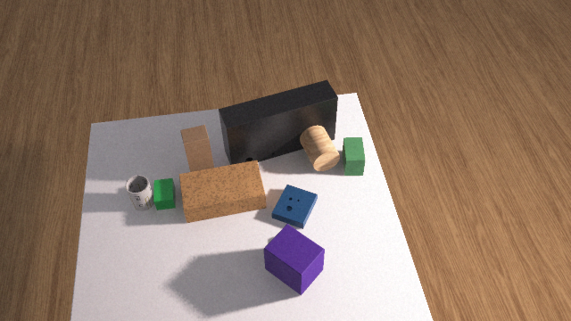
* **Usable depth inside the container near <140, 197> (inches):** 2 inches
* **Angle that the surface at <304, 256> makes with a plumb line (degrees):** 90 deg
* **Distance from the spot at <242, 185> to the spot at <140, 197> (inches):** 7 inches
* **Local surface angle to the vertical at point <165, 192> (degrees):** 90 deg
